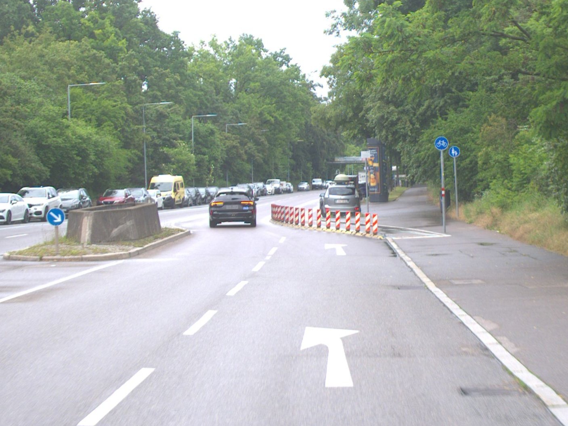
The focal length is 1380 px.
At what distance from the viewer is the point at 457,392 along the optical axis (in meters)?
10.8

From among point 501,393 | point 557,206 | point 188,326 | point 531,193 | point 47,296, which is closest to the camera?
point 501,393

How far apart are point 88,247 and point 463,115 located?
2461cm

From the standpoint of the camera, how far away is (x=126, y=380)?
1163 centimetres

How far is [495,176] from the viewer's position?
150ft

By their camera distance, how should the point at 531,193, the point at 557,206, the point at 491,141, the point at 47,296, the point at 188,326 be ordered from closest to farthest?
1. the point at 188,326
2. the point at 47,296
3. the point at 557,206
4. the point at 531,193
5. the point at 491,141

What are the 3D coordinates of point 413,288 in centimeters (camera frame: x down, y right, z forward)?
(128, 219, 2341)

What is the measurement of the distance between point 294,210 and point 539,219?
18485mm

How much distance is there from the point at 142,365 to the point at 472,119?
1667 inches

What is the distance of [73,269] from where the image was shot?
27558 mm

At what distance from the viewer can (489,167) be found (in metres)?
52.9

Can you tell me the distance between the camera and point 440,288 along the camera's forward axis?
23108 mm

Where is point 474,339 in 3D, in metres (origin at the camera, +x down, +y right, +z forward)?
(1.34, 2.04, 14.76)

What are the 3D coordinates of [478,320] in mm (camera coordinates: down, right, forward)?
(1293, 2343, 16631)

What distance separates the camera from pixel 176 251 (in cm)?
3448

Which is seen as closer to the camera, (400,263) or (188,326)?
(188,326)

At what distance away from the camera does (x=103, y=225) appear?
35033mm

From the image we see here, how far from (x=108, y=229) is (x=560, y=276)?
47.9 ft

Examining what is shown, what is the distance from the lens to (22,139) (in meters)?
79.4

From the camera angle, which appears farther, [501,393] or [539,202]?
[539,202]

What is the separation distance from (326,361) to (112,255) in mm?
18706

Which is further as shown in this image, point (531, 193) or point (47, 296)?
point (531, 193)

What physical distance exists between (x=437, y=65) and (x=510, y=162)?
57.7ft
